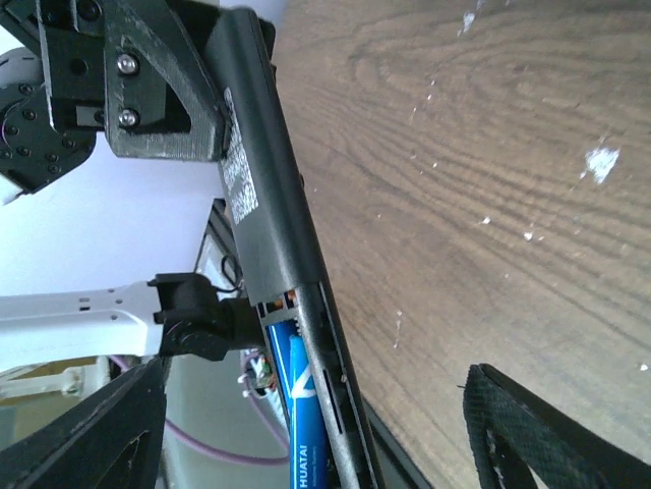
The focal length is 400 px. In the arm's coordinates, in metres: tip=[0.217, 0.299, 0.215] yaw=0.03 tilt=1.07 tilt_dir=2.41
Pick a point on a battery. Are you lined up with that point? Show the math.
Battery: pixel (307, 428)
Going straight down, the gripper lands at: (629, 355)
Offset right in the picture ≈ -0.015 m
Offset up in the picture ≈ -0.013 m
Picture right, in the arm's axes = (cos(yaw), sin(yaw)) = (cos(0.03), sin(0.03)) = (1.000, 0.030)
Picture up, in the arm's axes = (-sin(yaw), cos(yaw)) = (-0.030, 1.000)
Move = offset right × picture right + offset up × picture up = -0.015 × (1.000, 0.030) + (-0.013) × (-0.030, 1.000) = (-0.015, -0.013) m
Target = tip + move = (0.217, 0.299) + (-0.015, -0.013) = (0.202, 0.286) m
Distance to move = √((-0.015)² + (-0.013)²) = 0.01985 m
Lined up (within 0.02 m)? 0.01985 < 0.02, so yes
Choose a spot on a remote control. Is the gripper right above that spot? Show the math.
Remote control: pixel (259, 173)
Going straight down, the gripper lands at: (629, 355)
Offset right in the picture ≈ -0.020 m
Offset up in the picture ≈ 0.059 m
Picture right, in the arm's axes = (cos(yaw), sin(yaw)) = (cos(0.03), sin(0.03)) = (1.000, 0.030)
Picture up, in the arm's axes = (-sin(yaw), cos(yaw)) = (-0.030, 1.000)
Move = offset right × picture right + offset up × picture up = -0.020 × (1.000, 0.030) + 0.059 × (-0.030, 1.000) = (-0.022, 0.058) m
Target = tip + move = (0.217, 0.299) + (-0.022, 0.058) = (0.195, 0.357) m
Distance to move = √((-0.022)² + 0.058²) = 0.062 m
Lined up (within 0.02 m)? 0.062 ≥ 0.02, so no
